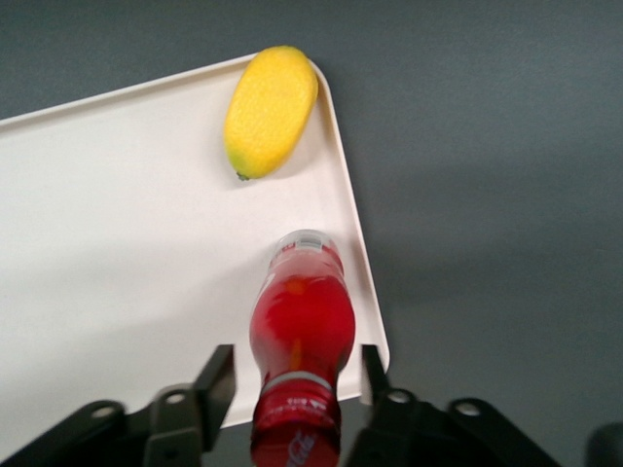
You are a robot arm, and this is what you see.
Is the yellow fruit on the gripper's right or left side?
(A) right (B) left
B
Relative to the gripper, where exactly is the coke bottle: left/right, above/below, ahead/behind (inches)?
0.1 inches right; 0.5 inches up; 0.0 inches forward
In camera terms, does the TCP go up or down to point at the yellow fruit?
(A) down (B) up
B
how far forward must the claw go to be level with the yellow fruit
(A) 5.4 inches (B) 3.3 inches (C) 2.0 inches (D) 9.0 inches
B
